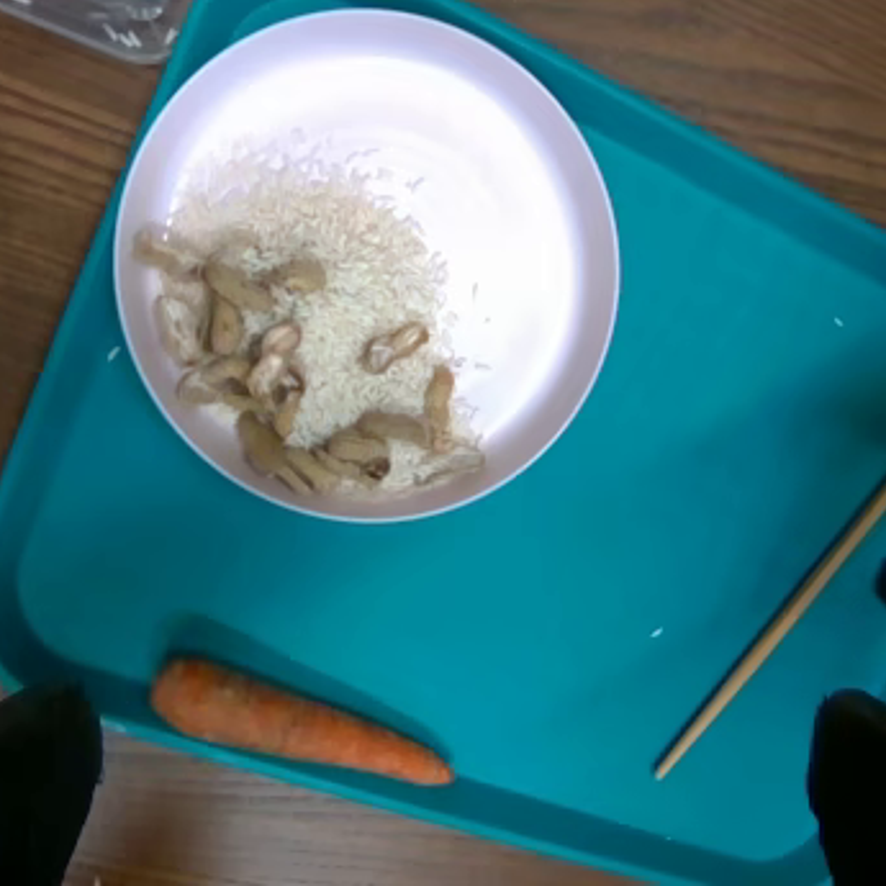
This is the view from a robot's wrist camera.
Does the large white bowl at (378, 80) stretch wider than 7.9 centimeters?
Yes

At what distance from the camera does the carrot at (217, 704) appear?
I'd estimate 30.9 centimeters.

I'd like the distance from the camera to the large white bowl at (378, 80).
The depth is 30.9 centimeters.

